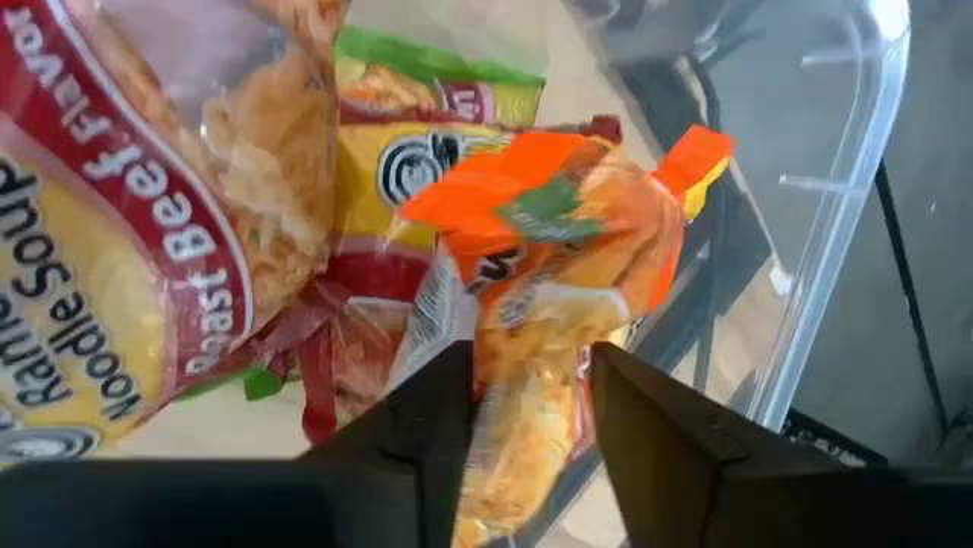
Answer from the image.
How far is the fingertip position from the orange packet near [563, 259]?
0.026 meters.
by how far is the red-and-yellow noodle packet near [139, 259] above or below the gripper axis in the wrist cam image
Up by 0.024 meters.
How far does the camera sit from the red-and-yellow noodle packet near [139, 259]?
0.101 meters.
Side of the red-and-yellow noodle packet near [139, 259] with respect to the end effector: left or right?
Left.
